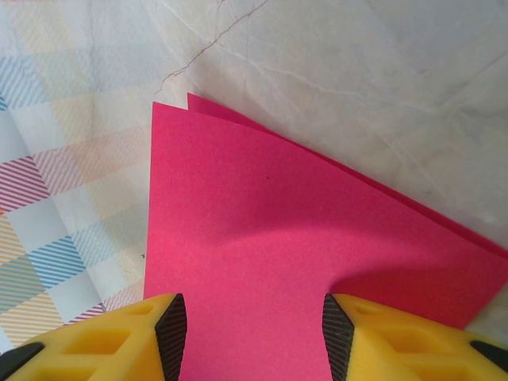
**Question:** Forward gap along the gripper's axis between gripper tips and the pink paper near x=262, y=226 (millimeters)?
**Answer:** 17 mm.

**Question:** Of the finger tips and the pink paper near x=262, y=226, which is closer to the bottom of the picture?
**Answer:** The finger tips.

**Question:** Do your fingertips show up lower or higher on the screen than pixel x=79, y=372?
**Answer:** Higher.

